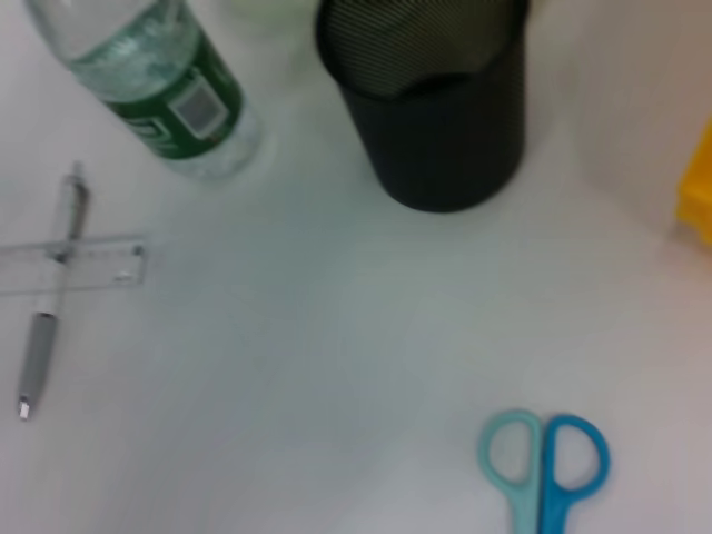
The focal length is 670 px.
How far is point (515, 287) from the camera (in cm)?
31.4
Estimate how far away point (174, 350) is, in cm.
34.4
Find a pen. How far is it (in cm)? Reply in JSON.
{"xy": [72, 205], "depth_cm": 38.3}
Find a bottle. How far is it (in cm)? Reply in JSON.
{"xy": [141, 55], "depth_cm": 28.6}
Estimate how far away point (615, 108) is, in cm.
33.4
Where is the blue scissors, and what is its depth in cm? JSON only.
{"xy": [537, 516], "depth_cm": 27.8}
